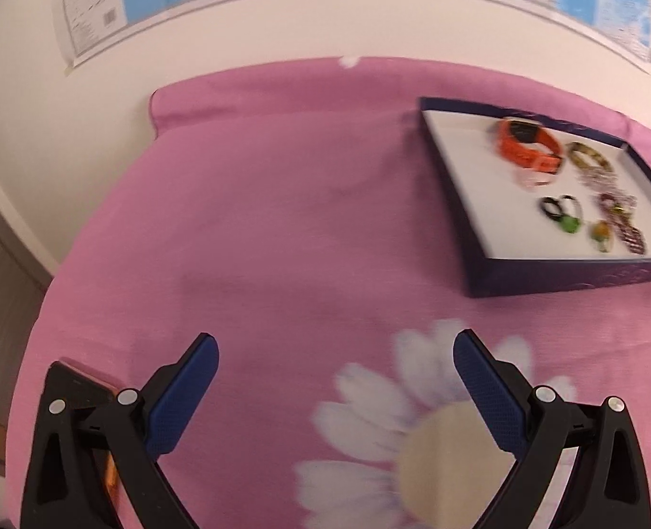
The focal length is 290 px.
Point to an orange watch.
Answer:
(527, 142)

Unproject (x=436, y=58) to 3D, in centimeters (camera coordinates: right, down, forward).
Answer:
(13.1, -24.3, 26.5)

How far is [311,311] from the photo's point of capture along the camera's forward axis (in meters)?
0.14

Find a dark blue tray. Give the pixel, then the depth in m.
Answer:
[570,273], 0.113 m

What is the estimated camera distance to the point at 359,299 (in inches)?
5.68

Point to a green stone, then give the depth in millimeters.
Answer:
(570, 224), 150 millimeters

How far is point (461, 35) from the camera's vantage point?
233 mm

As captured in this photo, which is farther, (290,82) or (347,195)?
(290,82)

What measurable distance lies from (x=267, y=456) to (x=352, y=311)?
0.08 metres

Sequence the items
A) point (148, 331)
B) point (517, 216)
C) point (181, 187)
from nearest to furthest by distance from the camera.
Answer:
point (148, 331)
point (517, 216)
point (181, 187)

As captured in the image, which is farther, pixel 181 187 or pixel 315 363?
pixel 181 187

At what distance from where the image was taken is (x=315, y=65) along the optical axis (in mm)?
278

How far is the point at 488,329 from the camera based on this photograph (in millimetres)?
127

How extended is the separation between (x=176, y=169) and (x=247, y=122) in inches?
3.69

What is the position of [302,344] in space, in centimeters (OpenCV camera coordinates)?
(-1.1, 3.7, 13.2)

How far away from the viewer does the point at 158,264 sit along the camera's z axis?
6.61 inches

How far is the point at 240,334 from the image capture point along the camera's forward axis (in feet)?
0.45

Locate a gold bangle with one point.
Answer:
(589, 155)

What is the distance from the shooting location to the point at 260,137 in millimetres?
253

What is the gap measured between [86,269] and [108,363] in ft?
0.29

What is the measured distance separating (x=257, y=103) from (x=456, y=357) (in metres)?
0.33
